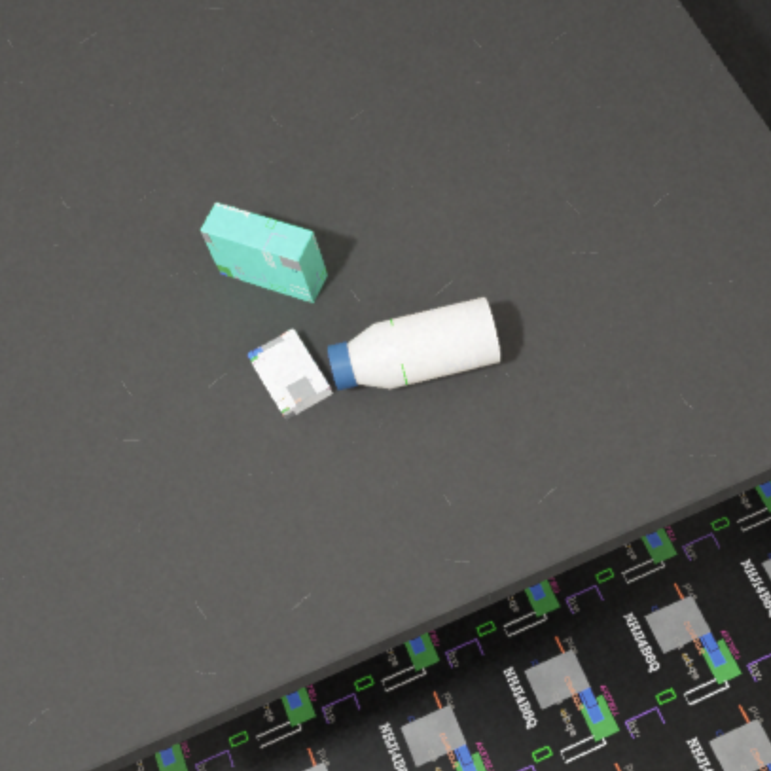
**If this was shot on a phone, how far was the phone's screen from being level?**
about 27 degrees

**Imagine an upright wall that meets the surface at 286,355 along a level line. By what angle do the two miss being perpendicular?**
about 0 degrees

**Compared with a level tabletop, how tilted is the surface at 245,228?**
about 0 degrees

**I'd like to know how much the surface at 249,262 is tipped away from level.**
about 90 degrees

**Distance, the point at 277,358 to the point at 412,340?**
about 10 cm

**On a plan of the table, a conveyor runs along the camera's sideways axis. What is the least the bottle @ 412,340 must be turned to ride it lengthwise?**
about 12 degrees

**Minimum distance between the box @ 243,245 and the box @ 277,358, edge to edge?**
about 3 cm

